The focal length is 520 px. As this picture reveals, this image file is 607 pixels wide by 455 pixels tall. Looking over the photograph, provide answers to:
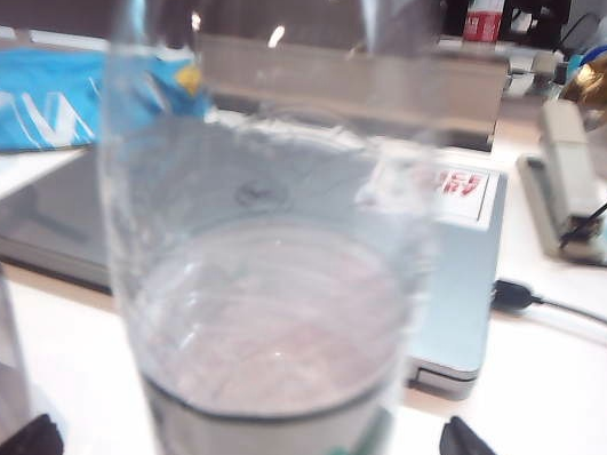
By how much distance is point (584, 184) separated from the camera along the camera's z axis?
1.199 ft

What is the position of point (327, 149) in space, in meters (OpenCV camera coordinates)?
(0.021, -0.067, 0.446)

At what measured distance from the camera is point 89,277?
1.003 feet

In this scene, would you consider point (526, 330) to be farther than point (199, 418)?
Yes

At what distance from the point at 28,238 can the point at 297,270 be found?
0.549 ft

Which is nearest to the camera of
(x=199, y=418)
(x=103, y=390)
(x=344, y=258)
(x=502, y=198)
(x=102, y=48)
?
(x=199, y=418)

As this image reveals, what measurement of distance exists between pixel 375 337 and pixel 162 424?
6.69 inches

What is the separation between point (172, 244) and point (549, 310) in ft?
0.756

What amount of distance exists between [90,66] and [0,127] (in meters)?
0.145

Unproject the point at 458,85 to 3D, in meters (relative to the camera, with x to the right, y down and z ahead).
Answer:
(0.167, -0.153, 0.563)

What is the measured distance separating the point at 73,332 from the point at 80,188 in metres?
0.129

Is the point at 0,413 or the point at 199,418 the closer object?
the point at 199,418

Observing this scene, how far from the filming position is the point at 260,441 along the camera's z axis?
0.308 feet

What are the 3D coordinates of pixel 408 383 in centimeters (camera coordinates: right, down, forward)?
(5.3, 7.9, 26.2)

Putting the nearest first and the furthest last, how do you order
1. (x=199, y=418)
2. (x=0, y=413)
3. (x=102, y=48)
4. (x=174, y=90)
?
(x=199, y=418) → (x=0, y=413) → (x=174, y=90) → (x=102, y=48)

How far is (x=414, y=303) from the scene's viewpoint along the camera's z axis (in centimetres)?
27.8

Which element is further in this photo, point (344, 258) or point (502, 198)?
point (502, 198)

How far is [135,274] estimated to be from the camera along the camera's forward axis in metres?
0.292

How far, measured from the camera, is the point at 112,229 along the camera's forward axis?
0.329 m

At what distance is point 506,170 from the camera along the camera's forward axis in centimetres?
47.0

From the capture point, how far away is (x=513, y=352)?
28.2 centimetres

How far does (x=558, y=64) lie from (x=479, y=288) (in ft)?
1.621

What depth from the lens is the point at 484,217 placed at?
357 millimetres
